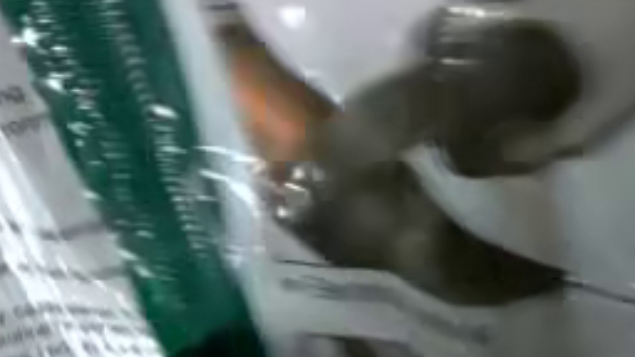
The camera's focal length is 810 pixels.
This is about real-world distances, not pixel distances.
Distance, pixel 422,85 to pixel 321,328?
3.0 cm.
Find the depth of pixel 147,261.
9.6 cm.
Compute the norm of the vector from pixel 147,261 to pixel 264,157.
2.4 cm.
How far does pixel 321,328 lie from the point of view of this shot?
8.5 cm.
